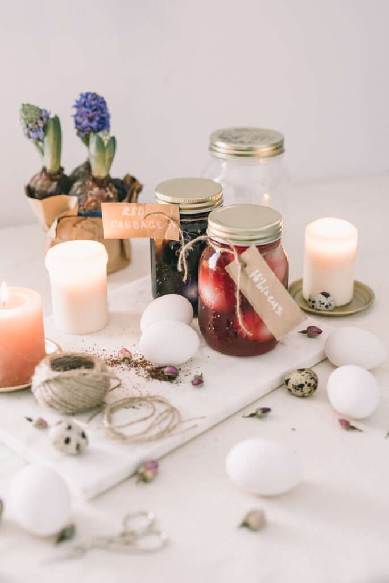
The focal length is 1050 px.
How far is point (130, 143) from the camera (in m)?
1.429
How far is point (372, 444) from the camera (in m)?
0.889
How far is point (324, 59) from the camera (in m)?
1.531
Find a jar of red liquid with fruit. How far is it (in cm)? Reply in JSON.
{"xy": [224, 286], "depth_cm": 97.0}
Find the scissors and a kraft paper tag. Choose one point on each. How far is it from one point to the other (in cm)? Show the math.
Scissors: at (126, 538), depth ≈ 79.6 cm
Kraft paper tag: at (266, 293), depth ≈ 95.3 cm
Offset across the image ≈ 21.8 cm
Depth offset = 95.3 - 79.6 = 15.7 cm
Total distance = sqrt(offset across the image^2 + depth offset^2) = sqrt(21.8^2 + 15.7^2) = 26.9 cm
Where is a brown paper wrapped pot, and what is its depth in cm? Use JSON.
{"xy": [81, 226], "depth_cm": 115.4}
